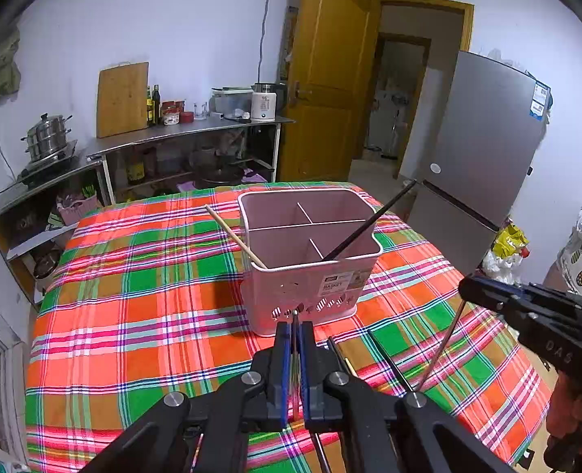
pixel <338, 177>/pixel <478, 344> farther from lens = Pixel <338, 177>
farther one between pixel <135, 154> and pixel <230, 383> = Pixel <135, 154>
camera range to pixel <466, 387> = 22 centimeters
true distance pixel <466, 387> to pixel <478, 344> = 9 centimeters
